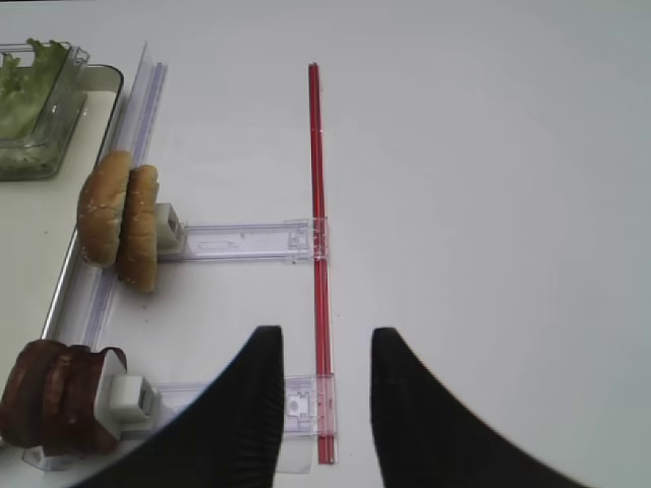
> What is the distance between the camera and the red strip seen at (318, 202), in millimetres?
approximately 417 millimetres
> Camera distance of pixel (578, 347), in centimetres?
approximately 34.8 centimetres
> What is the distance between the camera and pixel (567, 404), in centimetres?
approximately 32.7 centimetres
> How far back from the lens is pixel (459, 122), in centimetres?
approximately 47.5 centimetres
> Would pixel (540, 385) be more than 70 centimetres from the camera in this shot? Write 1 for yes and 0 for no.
0
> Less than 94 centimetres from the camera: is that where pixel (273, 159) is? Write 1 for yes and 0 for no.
1
